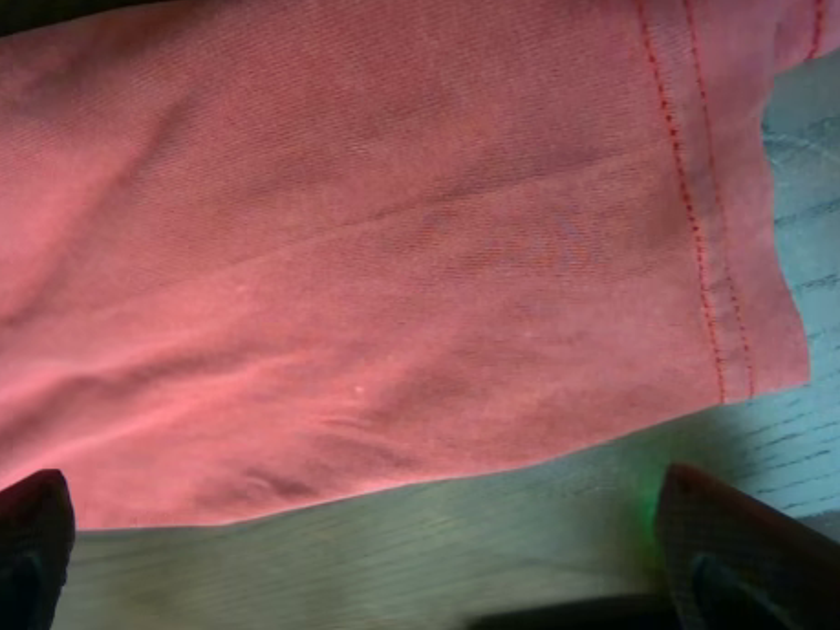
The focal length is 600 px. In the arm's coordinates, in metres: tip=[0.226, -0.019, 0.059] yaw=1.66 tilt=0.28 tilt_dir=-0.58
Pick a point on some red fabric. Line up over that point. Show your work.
Red fabric: pixel (301, 242)
Where the gripper would land: (405, 289)
Error right in the picture ≈ -0.025 m
Error up in the picture ≈ 0.011 m
Picture right, in the arm's axes = (cos(yaw), sin(yaw)) = (cos(1.66), sin(1.66)) = (-0.089, 0.996)
Picture up, in the arm's axes = (-sin(yaw), cos(yaw)) = (-0.996, -0.089)
Move = error right × picture right + error up × picture up = -0.025 × (-0.089, 0.996) + 0.011 × (-0.996, -0.089) = (-0.009, -0.026) m
Goal = tip + move = (0.226, -0.019) + (-0.009, -0.026) = (0.217, -0.045) m
Length of the move = √((-0.009)² + (-0.026)²) = 0.028 m
Lined up before the move (within 0.02 m)? 0.028 ≥ 0.02, so no
